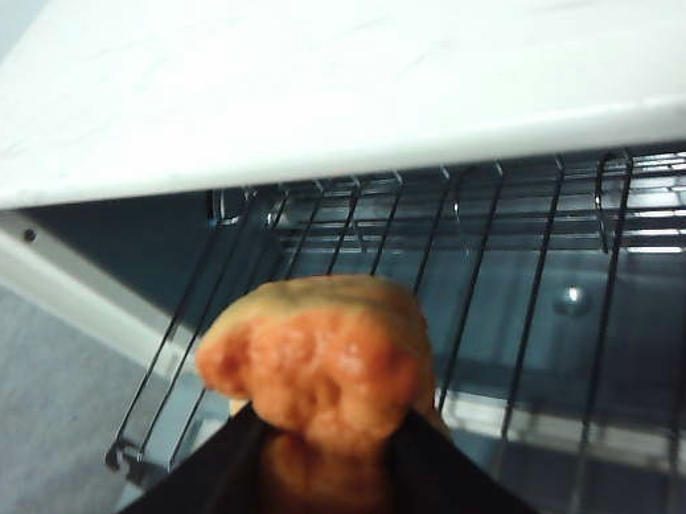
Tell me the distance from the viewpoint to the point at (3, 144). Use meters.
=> About 0.20 m
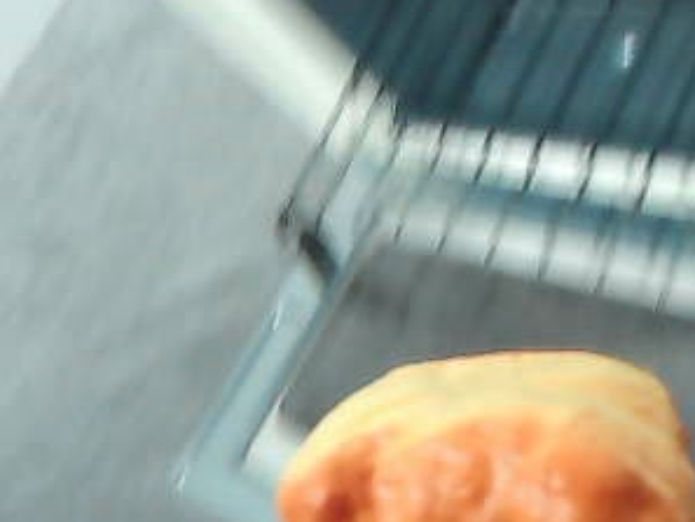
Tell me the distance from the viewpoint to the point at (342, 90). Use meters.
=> About 0.45 m
